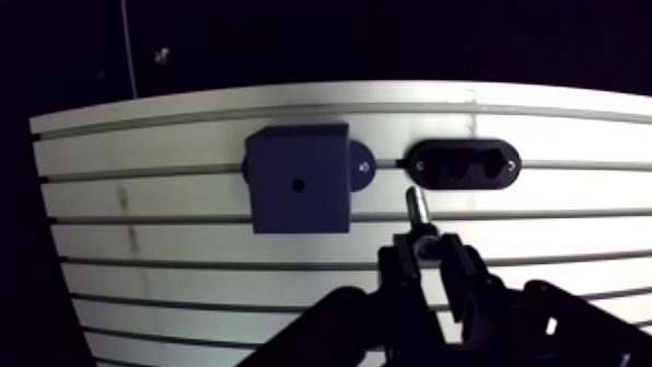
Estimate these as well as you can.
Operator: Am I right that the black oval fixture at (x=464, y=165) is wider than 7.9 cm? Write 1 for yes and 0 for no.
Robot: 0
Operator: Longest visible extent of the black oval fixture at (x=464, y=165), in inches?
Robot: approx. 4.4 in
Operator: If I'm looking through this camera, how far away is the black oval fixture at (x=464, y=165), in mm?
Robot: approx. 351 mm
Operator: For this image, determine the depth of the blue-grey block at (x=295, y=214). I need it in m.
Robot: approx. 0.313 m
